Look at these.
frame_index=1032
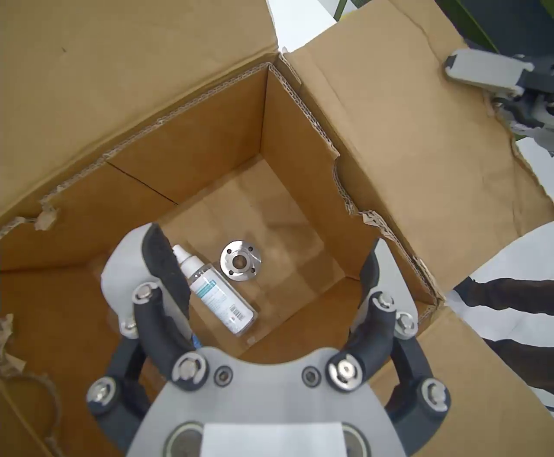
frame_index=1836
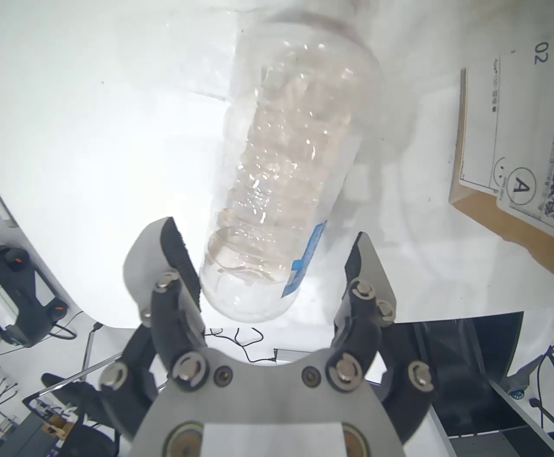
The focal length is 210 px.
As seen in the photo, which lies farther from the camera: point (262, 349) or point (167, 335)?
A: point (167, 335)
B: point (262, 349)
B: point (262, 349)
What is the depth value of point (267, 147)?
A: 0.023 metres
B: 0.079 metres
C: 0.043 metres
B: 0.079 metres
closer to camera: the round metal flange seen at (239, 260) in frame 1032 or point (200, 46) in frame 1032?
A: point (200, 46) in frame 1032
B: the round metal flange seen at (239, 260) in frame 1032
A: point (200, 46) in frame 1032
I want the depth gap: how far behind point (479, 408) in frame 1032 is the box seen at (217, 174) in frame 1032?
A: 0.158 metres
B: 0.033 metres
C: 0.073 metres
A: 0.158 metres
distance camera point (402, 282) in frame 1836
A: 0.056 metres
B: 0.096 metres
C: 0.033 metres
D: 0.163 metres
D: 0.163 metres
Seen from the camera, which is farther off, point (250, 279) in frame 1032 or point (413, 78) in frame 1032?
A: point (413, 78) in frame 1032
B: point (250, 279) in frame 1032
B: point (250, 279) in frame 1032
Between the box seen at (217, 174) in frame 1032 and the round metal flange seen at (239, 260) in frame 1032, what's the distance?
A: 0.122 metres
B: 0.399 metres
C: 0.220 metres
A: 0.122 metres
